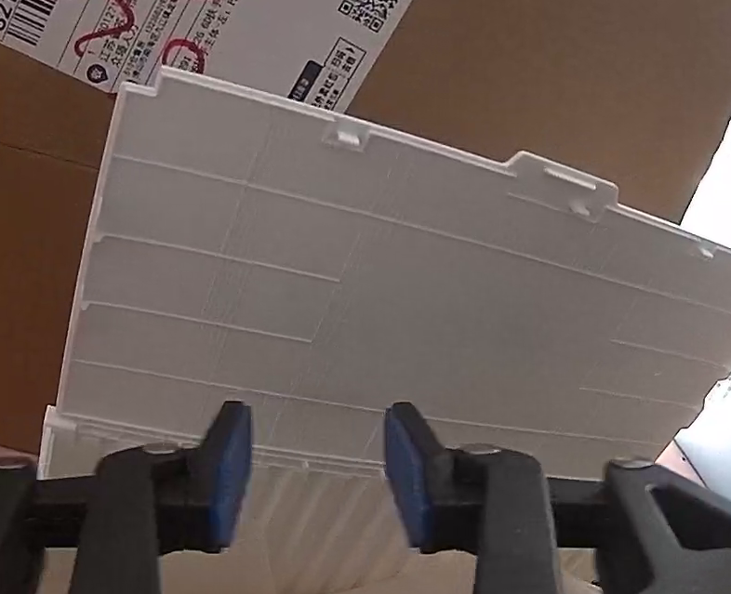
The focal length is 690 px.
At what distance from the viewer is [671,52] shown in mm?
215

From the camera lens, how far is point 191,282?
155mm

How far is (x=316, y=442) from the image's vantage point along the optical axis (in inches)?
7.66

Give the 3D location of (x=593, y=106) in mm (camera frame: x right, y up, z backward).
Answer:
(77, 63, -219)

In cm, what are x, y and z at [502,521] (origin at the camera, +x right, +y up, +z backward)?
(1.7, -2.8, -8.2)

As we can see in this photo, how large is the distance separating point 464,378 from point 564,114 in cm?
9.5

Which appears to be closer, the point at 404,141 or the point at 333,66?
the point at 404,141

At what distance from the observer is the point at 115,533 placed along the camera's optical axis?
76 mm

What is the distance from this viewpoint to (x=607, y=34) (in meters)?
0.21

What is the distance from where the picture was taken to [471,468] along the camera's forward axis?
4.03 inches

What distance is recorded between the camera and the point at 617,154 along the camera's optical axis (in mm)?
230

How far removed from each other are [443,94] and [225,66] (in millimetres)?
66

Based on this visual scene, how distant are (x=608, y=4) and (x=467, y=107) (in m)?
0.06

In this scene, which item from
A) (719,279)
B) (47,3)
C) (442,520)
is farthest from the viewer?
(719,279)

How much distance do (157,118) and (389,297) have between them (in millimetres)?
70

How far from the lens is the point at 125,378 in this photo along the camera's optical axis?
169 mm

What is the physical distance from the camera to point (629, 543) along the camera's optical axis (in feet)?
0.26

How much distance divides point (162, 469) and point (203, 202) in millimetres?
66

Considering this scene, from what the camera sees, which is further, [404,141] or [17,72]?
[17,72]

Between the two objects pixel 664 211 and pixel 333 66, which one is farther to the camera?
pixel 664 211

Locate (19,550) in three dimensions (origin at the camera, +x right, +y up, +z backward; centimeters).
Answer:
(-4.3, -3.3, -7.6)

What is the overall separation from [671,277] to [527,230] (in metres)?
0.05

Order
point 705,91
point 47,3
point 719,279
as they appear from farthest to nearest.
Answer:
point 705,91 > point 719,279 > point 47,3
